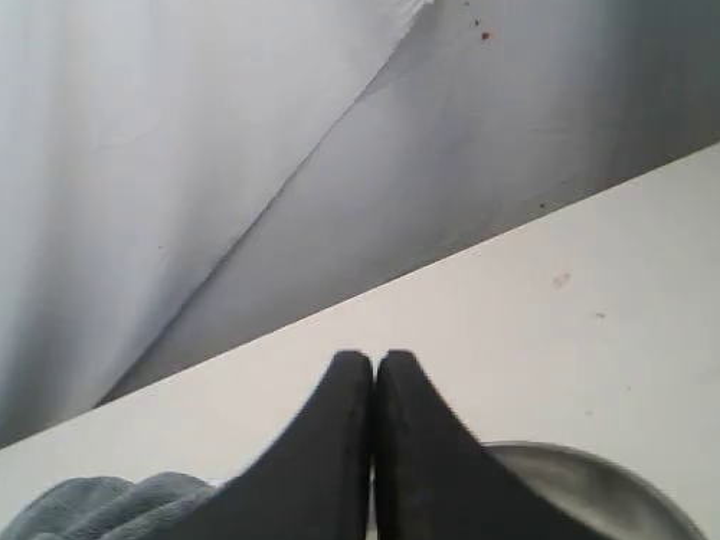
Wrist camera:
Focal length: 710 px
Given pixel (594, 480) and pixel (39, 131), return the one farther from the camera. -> pixel (39, 131)
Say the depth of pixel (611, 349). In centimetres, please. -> 47.3
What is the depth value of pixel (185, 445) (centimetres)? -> 63.1
